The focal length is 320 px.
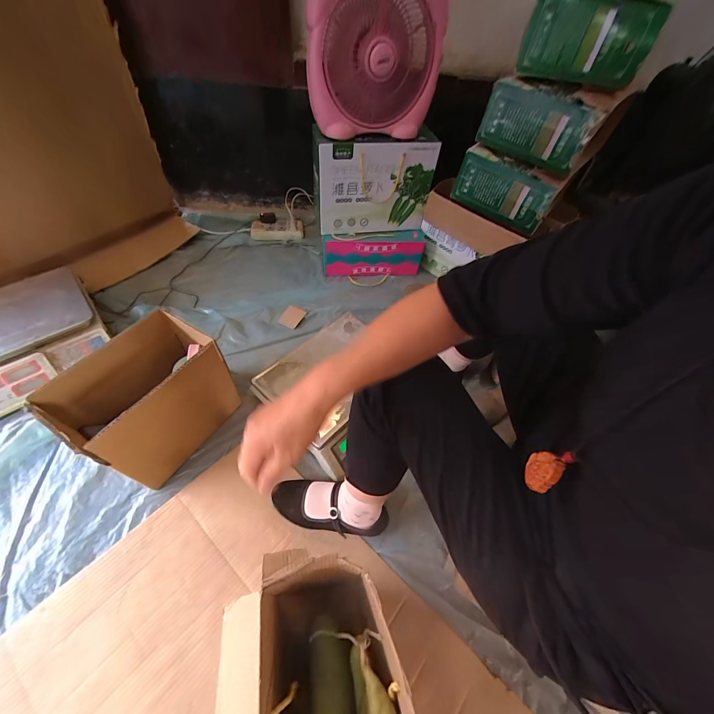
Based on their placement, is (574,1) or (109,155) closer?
(574,1)

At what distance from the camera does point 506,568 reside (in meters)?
0.342

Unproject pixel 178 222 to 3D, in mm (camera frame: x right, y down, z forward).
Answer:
(-711, -538, 1275)

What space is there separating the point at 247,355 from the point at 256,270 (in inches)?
14.94

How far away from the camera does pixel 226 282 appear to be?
1083 millimetres

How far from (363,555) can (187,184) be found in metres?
1.345

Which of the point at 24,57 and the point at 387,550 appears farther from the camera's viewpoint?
the point at 24,57

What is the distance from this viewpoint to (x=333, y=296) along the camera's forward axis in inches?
41.77

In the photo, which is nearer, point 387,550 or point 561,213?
point 387,550

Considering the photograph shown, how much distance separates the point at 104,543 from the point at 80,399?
288 mm

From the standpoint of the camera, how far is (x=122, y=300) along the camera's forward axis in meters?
0.980

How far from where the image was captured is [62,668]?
1.664 ft

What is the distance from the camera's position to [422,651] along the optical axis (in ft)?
1.857

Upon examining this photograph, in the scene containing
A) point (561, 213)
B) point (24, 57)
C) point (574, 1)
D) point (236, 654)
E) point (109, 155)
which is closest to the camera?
point (236, 654)

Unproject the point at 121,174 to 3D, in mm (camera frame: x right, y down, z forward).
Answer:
(-805, -625, 1094)

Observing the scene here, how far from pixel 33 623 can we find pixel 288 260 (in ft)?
3.530

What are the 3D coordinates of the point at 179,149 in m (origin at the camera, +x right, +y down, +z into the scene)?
(-0.623, -0.726, 1.121)

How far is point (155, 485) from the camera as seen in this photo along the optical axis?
664 mm

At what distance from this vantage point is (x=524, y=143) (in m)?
0.849

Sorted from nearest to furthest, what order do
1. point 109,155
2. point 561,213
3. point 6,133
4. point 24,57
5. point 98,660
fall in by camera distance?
point 98,660 → point 24,57 → point 6,133 → point 109,155 → point 561,213

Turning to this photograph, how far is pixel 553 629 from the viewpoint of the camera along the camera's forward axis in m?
0.321

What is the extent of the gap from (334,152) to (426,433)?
0.812m

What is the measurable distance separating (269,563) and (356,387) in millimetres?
288
